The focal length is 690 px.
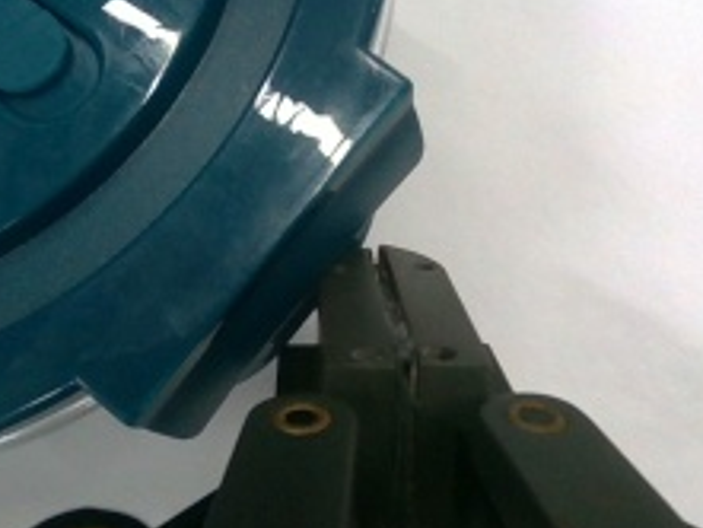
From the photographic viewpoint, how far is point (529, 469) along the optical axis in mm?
63

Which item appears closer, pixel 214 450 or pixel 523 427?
pixel 523 427

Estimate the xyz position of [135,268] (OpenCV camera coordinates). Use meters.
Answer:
(-0.021, 0.000, 0.068)

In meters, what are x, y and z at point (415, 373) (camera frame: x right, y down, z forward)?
(0.007, 0.012, 0.077)

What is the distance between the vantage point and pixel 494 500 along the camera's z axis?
6.7cm

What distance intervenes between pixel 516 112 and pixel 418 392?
98 millimetres

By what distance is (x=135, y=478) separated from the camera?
0.140 m

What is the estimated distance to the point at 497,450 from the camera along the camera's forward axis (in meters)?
0.067

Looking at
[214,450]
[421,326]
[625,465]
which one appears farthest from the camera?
[214,450]

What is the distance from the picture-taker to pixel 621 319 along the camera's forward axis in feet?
0.472

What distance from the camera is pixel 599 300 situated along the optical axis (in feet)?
0.476

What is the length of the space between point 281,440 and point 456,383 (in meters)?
0.021

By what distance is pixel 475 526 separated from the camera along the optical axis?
74 mm

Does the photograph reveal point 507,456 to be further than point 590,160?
No

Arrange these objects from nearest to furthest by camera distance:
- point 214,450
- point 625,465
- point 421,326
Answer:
1. point 625,465
2. point 421,326
3. point 214,450

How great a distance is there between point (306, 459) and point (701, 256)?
0.115 m

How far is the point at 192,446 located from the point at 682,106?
12.8 cm

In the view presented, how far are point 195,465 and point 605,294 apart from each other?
9.1 cm

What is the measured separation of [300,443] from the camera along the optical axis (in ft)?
0.214

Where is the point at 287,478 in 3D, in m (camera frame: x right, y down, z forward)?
(-0.006, 0.019, 0.061)

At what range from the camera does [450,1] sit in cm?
16.5

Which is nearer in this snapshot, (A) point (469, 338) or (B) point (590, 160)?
(A) point (469, 338)
